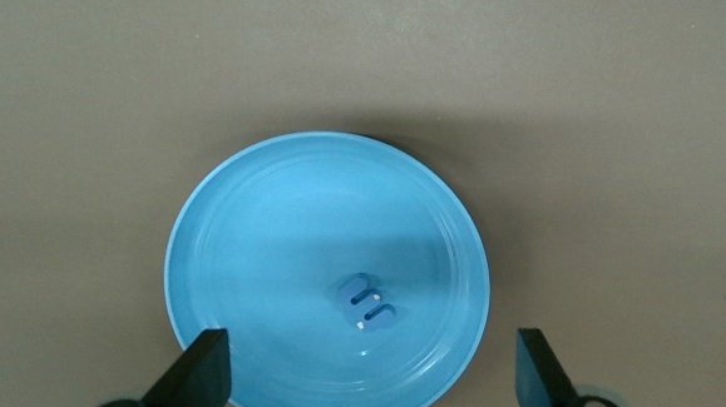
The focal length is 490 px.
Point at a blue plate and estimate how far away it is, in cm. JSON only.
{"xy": [314, 222], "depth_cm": 30.8}
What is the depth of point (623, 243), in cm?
31.8
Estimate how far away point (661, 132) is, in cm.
30.5
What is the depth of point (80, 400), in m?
0.34
